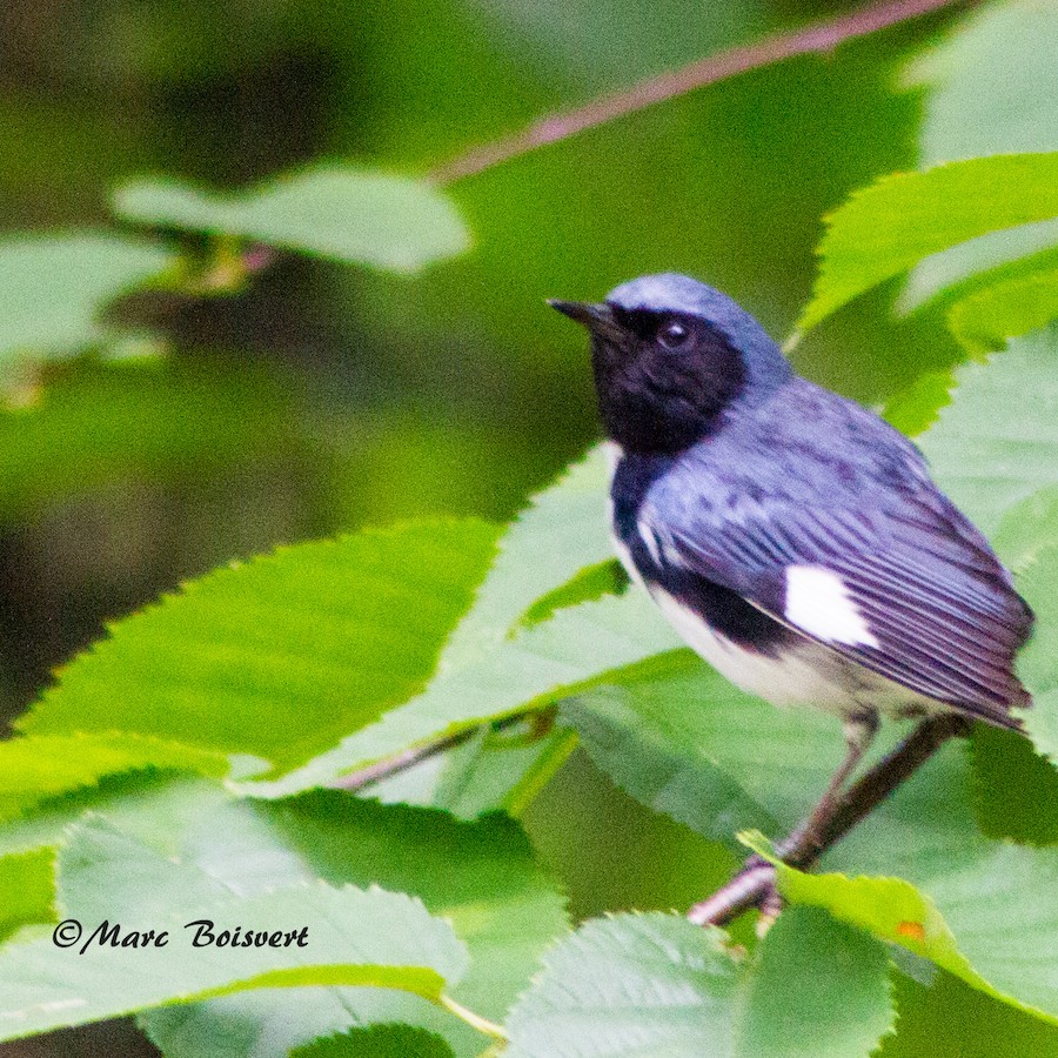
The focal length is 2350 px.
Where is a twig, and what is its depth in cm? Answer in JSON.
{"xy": [911, 756], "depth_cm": 34.8}
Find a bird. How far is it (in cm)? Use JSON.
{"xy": [790, 527], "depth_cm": 36.2}
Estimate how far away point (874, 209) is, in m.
0.346
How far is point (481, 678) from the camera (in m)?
0.327
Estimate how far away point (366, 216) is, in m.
0.508
